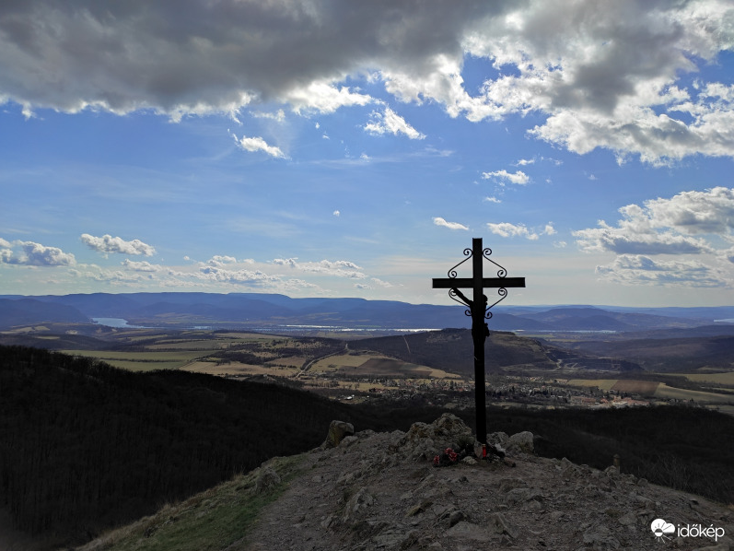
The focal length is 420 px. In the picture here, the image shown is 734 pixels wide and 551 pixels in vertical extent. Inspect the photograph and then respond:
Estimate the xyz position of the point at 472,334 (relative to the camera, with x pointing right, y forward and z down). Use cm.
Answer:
(389, 1540, 218)

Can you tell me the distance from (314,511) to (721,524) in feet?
35.8

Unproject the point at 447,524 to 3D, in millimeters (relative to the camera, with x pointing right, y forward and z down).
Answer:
(1810, 9464, 5647)

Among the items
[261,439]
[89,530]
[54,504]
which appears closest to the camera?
[89,530]

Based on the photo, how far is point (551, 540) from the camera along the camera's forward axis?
859 centimetres

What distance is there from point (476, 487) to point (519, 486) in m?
1.15

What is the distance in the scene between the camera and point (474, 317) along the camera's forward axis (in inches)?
578

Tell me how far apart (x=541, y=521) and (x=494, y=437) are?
1087 centimetres

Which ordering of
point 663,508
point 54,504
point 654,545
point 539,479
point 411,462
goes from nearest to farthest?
point 654,545
point 663,508
point 539,479
point 411,462
point 54,504

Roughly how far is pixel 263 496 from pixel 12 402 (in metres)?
66.8

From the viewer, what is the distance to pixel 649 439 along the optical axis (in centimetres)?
7566

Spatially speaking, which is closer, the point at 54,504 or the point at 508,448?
the point at 508,448

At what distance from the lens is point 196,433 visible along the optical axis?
71.7 m

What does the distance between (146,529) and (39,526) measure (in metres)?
36.8

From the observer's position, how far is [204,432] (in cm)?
7266

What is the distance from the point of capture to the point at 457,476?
12.2 metres

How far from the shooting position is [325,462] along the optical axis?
2044 centimetres

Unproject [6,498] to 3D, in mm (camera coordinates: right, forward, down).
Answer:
(-40059, 46620, 24969)

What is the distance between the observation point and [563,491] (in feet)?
36.0

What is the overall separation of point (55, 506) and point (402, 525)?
54453mm

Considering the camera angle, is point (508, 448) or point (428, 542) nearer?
point (428, 542)

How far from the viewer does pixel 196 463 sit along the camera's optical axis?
206 feet

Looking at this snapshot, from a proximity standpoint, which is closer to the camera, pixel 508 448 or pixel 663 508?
pixel 663 508
